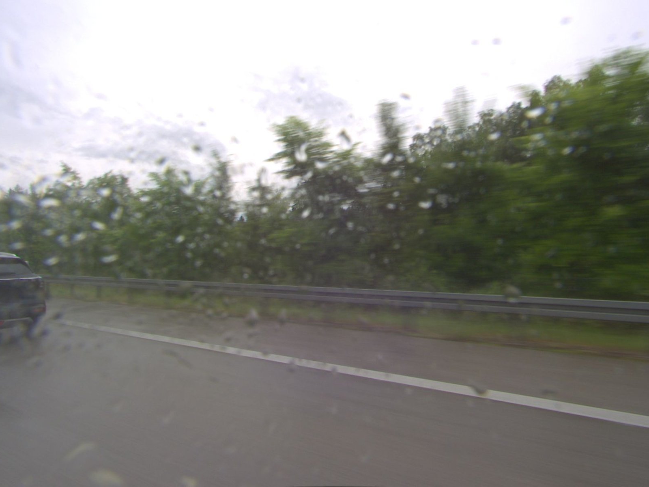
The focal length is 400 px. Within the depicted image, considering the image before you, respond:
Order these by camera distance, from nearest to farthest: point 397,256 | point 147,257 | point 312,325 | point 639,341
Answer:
point 639,341 → point 312,325 → point 397,256 → point 147,257

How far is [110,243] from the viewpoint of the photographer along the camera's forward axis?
16622 mm

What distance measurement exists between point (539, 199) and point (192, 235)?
40.9ft

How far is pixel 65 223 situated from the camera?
20149 mm

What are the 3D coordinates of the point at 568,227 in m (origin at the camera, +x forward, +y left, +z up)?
(9.00, -5.60, 0.34)

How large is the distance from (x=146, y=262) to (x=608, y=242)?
53.4ft

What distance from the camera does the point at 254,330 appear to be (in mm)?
8163

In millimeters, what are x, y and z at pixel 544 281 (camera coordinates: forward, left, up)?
(9255, -5179, -857)

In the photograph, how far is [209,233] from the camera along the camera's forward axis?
53.2ft

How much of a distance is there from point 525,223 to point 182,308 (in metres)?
9.62

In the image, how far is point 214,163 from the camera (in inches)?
647

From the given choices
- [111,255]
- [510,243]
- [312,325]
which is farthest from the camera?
[111,255]

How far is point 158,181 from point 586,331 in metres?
16.3

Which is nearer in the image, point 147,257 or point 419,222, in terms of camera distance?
point 419,222

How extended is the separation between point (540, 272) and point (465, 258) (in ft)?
5.66

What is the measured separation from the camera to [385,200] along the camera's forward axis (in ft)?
37.5

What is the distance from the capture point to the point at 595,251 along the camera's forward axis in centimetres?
867

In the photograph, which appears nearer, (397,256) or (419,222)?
(419,222)

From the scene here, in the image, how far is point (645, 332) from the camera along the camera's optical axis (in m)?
6.74

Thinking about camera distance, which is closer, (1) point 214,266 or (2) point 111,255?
(1) point 214,266

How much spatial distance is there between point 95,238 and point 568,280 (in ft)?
65.6

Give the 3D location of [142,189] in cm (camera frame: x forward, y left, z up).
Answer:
(1691, 760, 215)

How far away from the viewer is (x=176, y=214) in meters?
17.0
